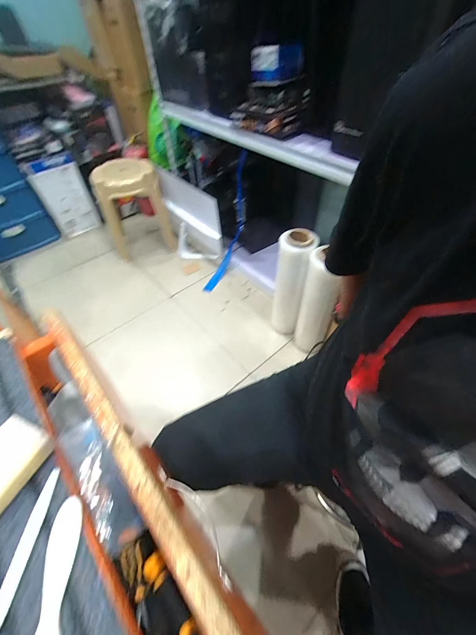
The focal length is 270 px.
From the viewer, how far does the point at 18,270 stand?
5.155 ft

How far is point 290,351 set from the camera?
1213 millimetres

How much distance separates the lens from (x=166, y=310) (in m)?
1.390

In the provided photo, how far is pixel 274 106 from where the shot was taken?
886mm

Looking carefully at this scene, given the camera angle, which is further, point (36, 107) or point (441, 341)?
point (36, 107)

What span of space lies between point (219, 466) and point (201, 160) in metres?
1.451

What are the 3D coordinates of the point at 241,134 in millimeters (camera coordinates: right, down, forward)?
(10, -633, 946)

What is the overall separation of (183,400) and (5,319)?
0.935 m

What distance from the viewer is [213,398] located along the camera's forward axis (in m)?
1.091

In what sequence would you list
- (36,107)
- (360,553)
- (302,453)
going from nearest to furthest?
1. (302,453)
2. (360,553)
3. (36,107)

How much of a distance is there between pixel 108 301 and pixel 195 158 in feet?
2.953

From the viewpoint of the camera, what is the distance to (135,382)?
3.685ft

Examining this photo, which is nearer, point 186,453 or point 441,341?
point 441,341

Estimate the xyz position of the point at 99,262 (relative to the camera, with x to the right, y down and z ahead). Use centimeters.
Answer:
(-85.7, -34.2, 169.6)

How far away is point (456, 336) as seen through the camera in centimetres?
19.8

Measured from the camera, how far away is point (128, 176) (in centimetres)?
142.2

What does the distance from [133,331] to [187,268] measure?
0.492 m

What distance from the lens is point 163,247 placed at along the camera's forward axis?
1.827 m

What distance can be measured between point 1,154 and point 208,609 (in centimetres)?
207.0

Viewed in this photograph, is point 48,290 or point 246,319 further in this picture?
point 48,290

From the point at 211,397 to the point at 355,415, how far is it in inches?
33.76

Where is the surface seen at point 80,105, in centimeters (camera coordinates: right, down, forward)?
(-90.0, -121.1, 156.4)

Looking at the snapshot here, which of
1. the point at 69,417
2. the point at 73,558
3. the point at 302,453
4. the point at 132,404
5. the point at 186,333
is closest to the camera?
the point at 73,558
